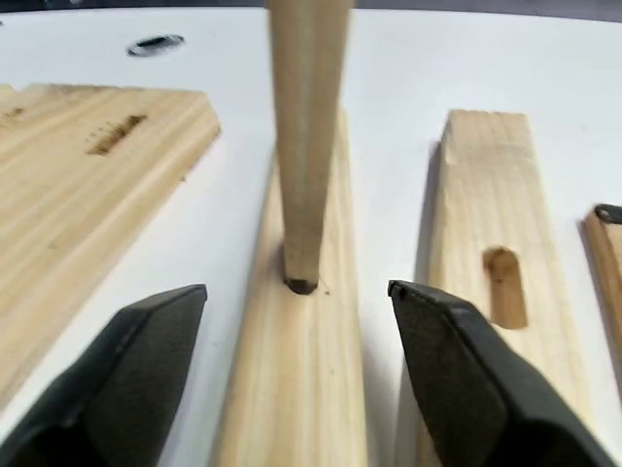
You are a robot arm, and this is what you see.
Say whether the surface at (308, 178) is located less than 14 cm from the camera that shot this. Write 1 for yes and 0 for no.
Answer: 1
depth of the surface at (360, 280)
Use centimeters.
Answer: 11.9 cm.
How far away does the surface at (133, 150) sit from the point where this was shot, in centimeters?
Answer: 14.8 cm.
What's the depth to the surface at (134, 252), in centimeters?
Answer: 13.8 cm.
